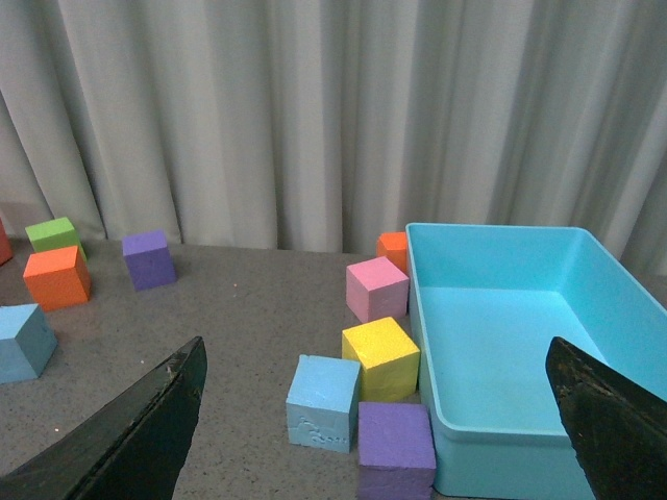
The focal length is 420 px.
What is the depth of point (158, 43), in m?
0.578
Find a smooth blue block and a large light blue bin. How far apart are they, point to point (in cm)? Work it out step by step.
Smooth blue block: at (323, 398), depth ≈ 36.8 cm
Large light blue bin: at (496, 291), depth ≈ 59.9 cm
Offset in the image plane ≈ 25.6 cm
Depth offset = 59.9 - 36.8 = 23.1 cm
Total distance = √(offset in the image plane² + depth offset²) = √(25.6² + 23.1²) = 34.5 cm
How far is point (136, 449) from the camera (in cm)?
7.3
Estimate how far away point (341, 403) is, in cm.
36.3
